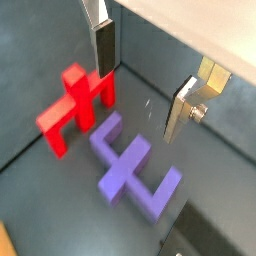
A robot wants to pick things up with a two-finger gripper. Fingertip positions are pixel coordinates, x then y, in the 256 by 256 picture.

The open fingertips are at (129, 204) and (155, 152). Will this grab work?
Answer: Yes

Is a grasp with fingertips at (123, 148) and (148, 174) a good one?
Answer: Yes

